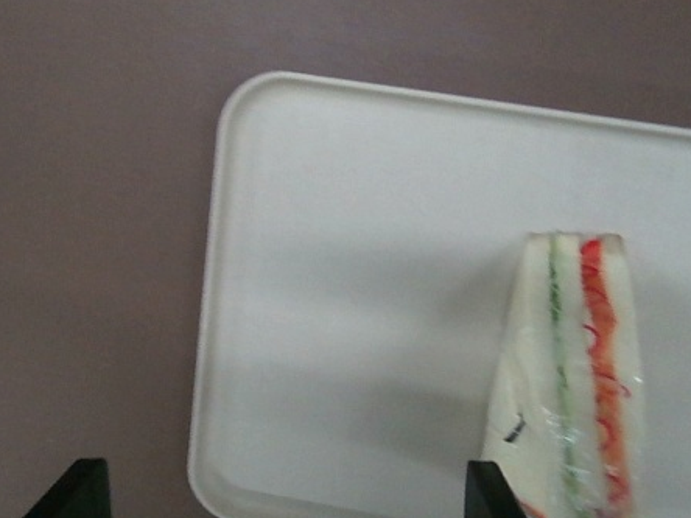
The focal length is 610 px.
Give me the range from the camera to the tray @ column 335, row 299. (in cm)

I'd say 33.9 cm.

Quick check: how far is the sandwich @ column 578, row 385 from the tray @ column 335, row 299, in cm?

13.7 cm

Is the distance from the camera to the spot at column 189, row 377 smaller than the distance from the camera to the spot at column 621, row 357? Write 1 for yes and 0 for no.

0

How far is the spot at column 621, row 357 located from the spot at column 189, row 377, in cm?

Roughly 24.4 cm.

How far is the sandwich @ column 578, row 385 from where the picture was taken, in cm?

Close to 31.8 cm.

